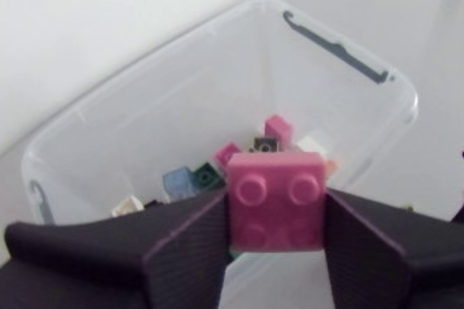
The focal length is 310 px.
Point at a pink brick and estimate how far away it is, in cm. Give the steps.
Location: (279, 129)
Edge pixels: (266, 119), (291, 141)
Size in pixels = sqrt((291 - 266)^2 + (141 - 119)^2) = 33 px
True size: about 4.0 cm
Distance = focal length * true size / size in pixels = 310 * 4.0 / 33 = 37.6 cm
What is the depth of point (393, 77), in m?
0.230
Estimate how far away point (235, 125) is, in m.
0.368
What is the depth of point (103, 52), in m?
0.469
